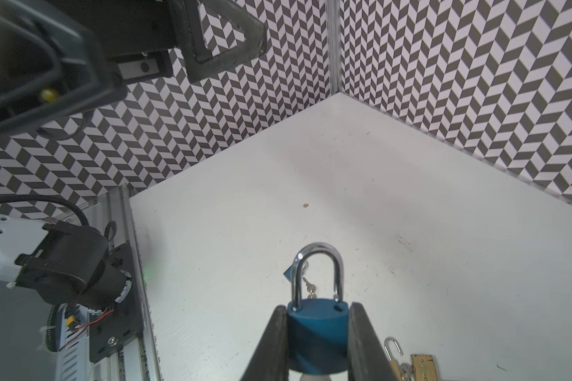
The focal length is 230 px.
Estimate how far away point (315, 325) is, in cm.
7.9
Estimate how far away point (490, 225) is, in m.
0.41
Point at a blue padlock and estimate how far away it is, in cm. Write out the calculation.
Position in the image: (319, 317)
Endpoints: (287, 308), (348, 308)
Apparent span = 348 - 287 = 61 px
Physical span ≈ 2.3 cm
Depth = focal length × physical span / apparent span = 230 × 2.3 / 61 = 8.7 cm
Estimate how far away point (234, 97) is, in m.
0.68
